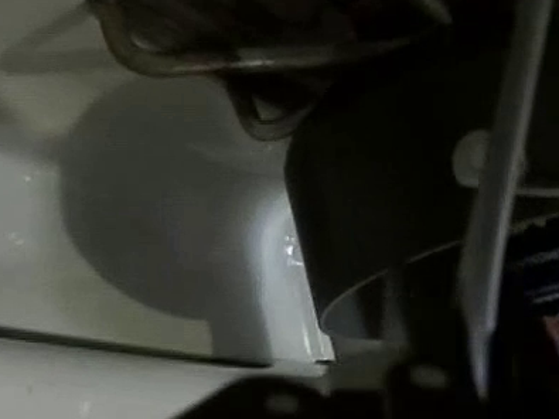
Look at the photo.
camera to the surface at (98,323) distance pls
Roughly 46 cm from the viewpoint.
How far are the surface at (169,129) and the surface at (98,323) from each other?
About 10 cm.
The surface at (191,91) from the surface at (81,177), distance?
Approximately 6 cm.
Now find how far the surface at (85,40) is from the surface at (333,200).
It comes to 11 cm.
Is the surface at (537,194) further away from the camera than the surface at (85,40)?
No.
Is the surface at (191,91) or is the surface at (333,200) the farther one from the camera?
The surface at (191,91) is deeper.
From this vantage point, how far off is the surface at (169,129)?
Roughly 49 cm.
Would you say the surface at (81,177) sits under 70 cm away from the camera?
Yes.
